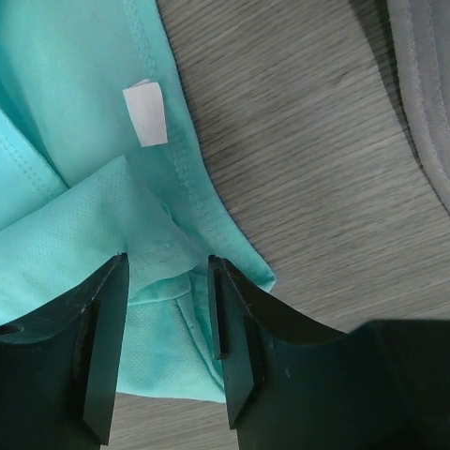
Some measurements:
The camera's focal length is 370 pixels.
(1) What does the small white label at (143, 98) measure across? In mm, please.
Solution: About 15 mm across.
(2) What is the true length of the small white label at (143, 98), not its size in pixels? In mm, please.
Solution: 26 mm.
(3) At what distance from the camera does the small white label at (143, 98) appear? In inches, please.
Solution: 6.0 in from the camera.
